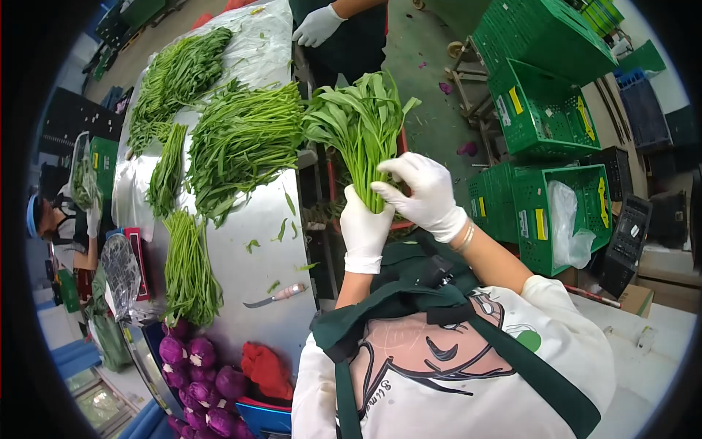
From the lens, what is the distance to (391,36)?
1.454 m

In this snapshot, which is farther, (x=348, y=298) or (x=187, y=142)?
(x=187, y=142)

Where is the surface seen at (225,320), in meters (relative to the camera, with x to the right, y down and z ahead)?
(-0.452, 0.313, 0.565)

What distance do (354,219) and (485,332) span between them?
0.240 metres

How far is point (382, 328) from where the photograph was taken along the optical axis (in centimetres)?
25.2

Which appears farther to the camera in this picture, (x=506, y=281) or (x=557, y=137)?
(x=557, y=137)

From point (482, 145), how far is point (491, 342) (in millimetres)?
1442

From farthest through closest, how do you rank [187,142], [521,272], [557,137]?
[557,137] > [187,142] > [521,272]

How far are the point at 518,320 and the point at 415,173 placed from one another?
0.212 m

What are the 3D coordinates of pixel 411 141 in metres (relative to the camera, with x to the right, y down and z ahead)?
(0.295, -0.544, 1.406)

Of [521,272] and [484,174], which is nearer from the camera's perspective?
[521,272]

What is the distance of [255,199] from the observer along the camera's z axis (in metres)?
0.561

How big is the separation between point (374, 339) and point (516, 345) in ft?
0.529

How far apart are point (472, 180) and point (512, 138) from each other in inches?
22.78

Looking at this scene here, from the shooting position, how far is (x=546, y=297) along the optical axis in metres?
0.227

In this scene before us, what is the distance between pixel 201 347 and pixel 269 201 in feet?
1.783

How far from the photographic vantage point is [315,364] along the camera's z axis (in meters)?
0.281

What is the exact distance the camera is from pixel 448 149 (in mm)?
1367

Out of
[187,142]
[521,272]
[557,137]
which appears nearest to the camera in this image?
[521,272]

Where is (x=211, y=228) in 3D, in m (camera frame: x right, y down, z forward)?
(-0.472, 0.016, 0.560)

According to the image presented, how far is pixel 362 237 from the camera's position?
33.5cm

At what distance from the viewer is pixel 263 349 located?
21.85 inches

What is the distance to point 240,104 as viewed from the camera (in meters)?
0.467
